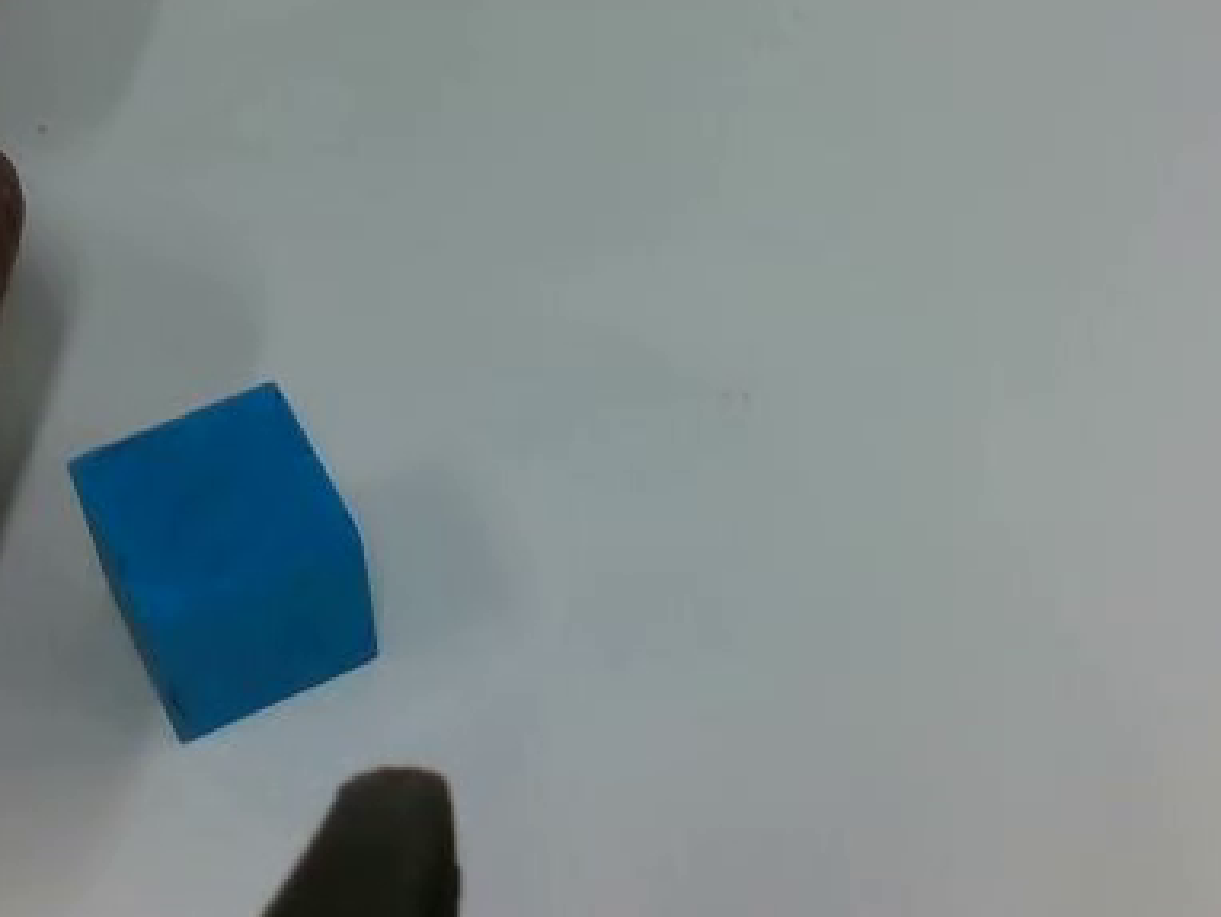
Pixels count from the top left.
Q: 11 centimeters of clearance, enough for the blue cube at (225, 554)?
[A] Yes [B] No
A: A
